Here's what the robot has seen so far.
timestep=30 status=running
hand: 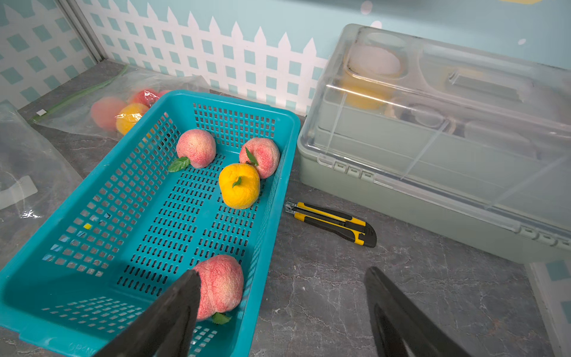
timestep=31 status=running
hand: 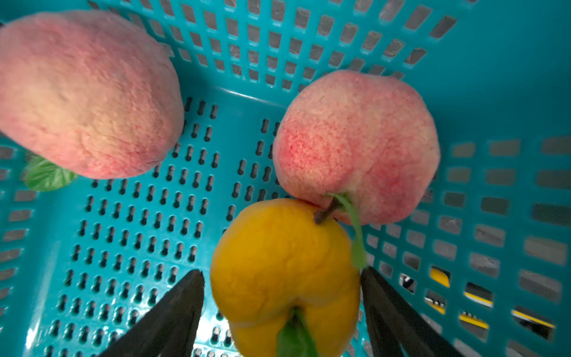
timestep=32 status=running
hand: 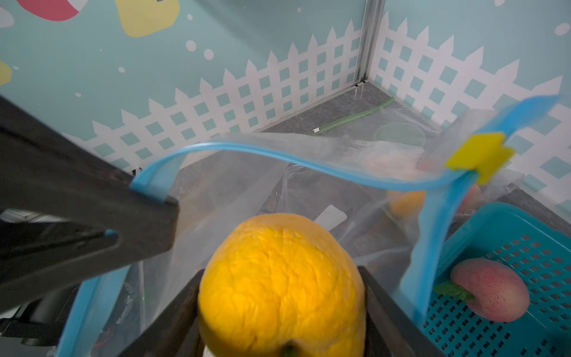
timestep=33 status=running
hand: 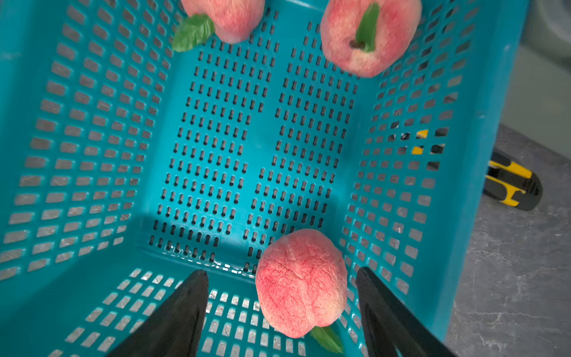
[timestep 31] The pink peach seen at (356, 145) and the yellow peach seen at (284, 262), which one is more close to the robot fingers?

the yellow peach

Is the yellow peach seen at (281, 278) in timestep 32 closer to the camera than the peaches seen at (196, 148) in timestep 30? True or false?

true

